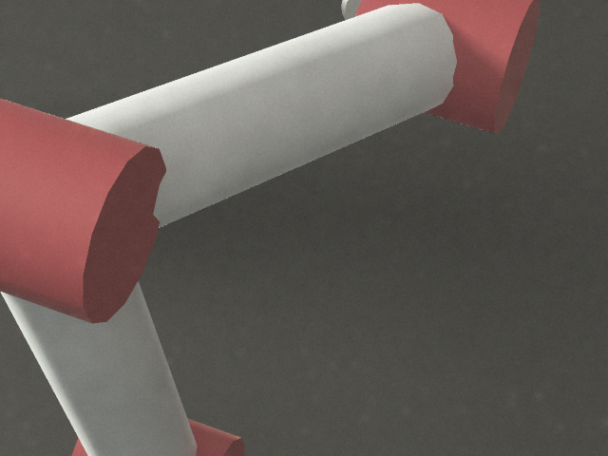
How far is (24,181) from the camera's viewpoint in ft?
1.423

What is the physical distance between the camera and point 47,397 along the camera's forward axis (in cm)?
79.5

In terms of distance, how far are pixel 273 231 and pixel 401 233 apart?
6.8 centimetres

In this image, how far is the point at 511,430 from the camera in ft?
2.571

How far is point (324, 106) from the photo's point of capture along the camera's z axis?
0.518 metres

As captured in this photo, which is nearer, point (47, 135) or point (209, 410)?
point (47, 135)

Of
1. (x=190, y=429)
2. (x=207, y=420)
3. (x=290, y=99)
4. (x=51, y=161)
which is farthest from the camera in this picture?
(x=207, y=420)

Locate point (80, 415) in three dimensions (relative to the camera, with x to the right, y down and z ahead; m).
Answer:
(-0.076, 0.064, 0.553)

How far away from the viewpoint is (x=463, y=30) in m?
0.566

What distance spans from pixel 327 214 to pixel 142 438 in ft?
1.020

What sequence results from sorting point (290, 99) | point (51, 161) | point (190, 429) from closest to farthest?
point (51, 161) → point (290, 99) → point (190, 429)

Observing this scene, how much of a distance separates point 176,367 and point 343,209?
0.131 m

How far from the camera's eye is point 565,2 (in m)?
0.965

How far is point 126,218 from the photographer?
44.9 centimetres

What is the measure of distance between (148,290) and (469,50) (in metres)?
0.317

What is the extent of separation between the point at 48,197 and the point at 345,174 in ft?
1.511

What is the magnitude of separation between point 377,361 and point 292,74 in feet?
1.048

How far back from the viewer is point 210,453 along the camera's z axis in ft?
2.096

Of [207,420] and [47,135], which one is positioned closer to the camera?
[47,135]

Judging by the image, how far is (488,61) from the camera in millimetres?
564

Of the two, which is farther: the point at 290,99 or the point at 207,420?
the point at 207,420

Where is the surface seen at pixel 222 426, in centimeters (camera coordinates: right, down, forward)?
(-3.9, 9.6, 78.5)

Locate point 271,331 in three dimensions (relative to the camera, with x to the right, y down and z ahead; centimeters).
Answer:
(-1.7, 5.2, 81.9)
